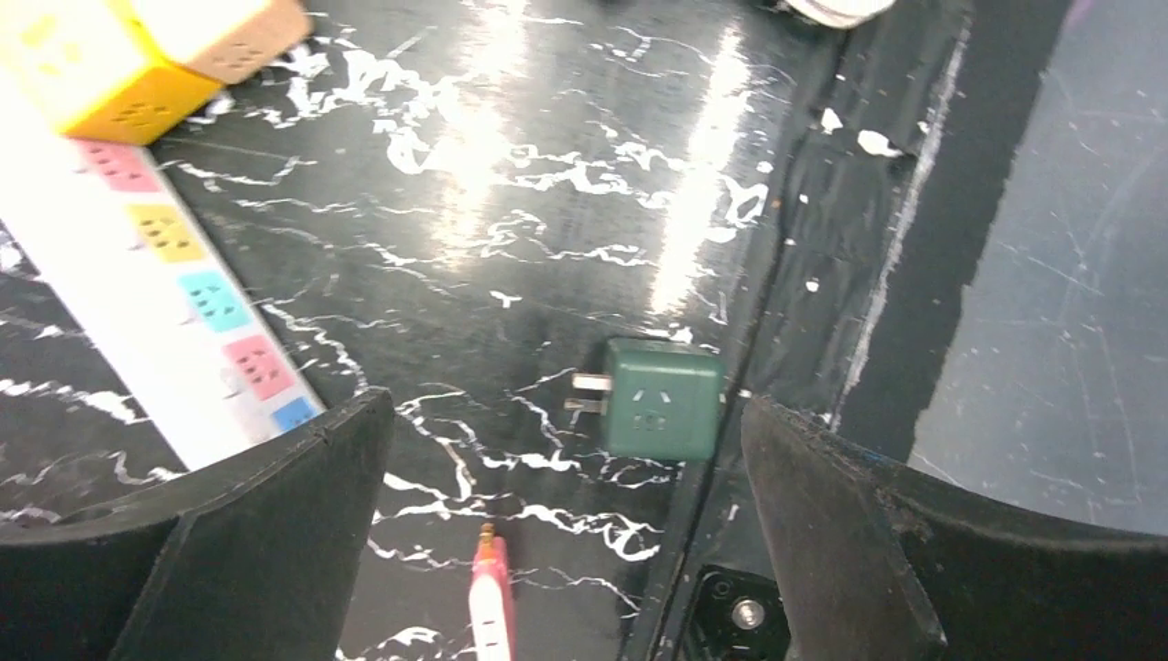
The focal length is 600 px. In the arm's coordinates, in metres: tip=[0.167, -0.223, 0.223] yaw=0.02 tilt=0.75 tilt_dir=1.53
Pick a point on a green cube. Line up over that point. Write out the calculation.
Green cube: at (663, 405)
Where the gripper would land: (550, 320)
Error right in the picture ≈ 0.057 m
Error up in the picture ≈ -0.039 m
Picture right, in the arm's axes = (cos(yaw), sin(yaw)) = (cos(0.02), sin(0.02)) = (1.000, 0.020)
Picture up, in the arm's axes = (-sin(yaw), cos(yaw)) = (-0.020, 1.000)
Move = error right × picture right + error up × picture up = 0.057 × (1.000, 0.020) + (-0.039) × (-0.020, 1.000) = (0.058, -0.038) m
Target = tip + move = (0.167, -0.223) + (0.058, -0.038) = (0.225, -0.261) m
Length of the move = √(0.058² + (-0.038)²) = 0.069 m
Lined up to begin with (within 0.02 m)? 0.069 ≥ 0.02, so no
